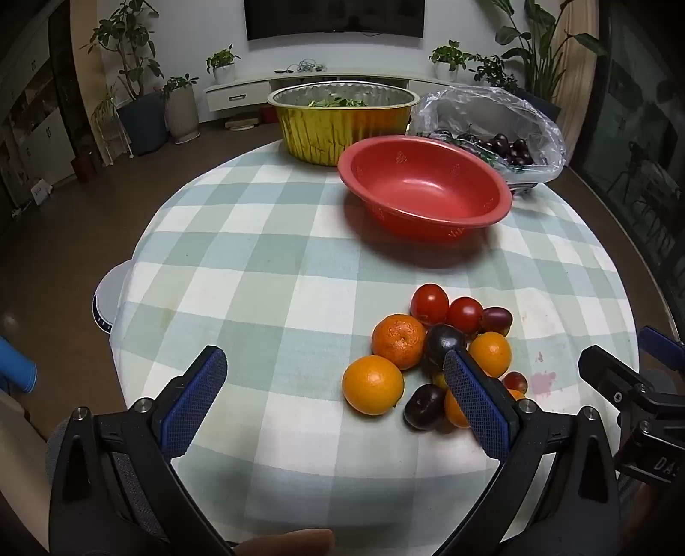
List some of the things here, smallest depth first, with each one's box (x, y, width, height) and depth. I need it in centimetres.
1. orange fruit: [444, 390, 26, 38], 12.9 cm
2. orange fruit: [342, 355, 62, 61], 14.2 cm
3. orange fruit: [468, 331, 44, 47], 15.4 cm
4. orange fruit: [372, 314, 54, 56], 16.5 cm
5. red tomato: [446, 296, 37, 39], 18.1 cm
6. red tomato: [410, 284, 39, 42], 18.7 cm
7. red plastic basin: [338, 136, 174, 106], 32.6 cm
8. gold foil container: [268, 81, 152, 85], 32.7 cm
9. clear plastic bag: [408, 84, 158, 100], 33.7 cm
10. green leafy vegetable: [307, 93, 61, 14], 44.5 cm
11. potted plant: [206, 44, 35, 40], 132.2 cm
12. white tv cabinet: [204, 68, 249, 43], 148.1 cm
13. potted plant: [163, 73, 37, 71], 154.7 cm

